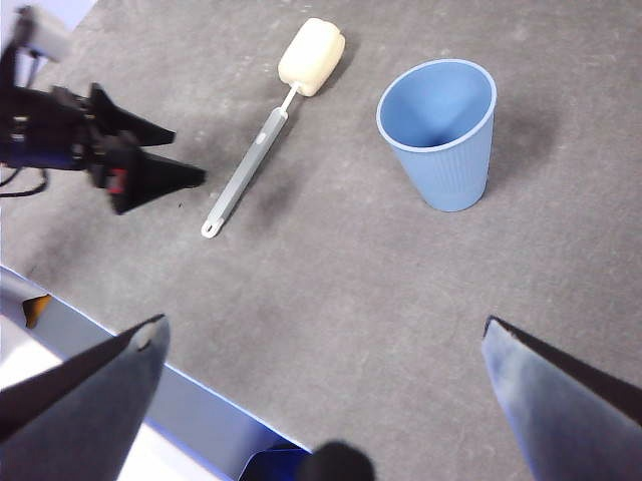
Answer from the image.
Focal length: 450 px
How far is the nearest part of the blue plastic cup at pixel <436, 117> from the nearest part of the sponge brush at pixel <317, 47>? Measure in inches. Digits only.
6.1

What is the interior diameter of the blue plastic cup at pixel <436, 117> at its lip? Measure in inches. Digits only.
3.1

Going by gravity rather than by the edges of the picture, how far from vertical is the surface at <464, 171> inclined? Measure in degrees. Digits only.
6

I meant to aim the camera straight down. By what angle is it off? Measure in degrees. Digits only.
34

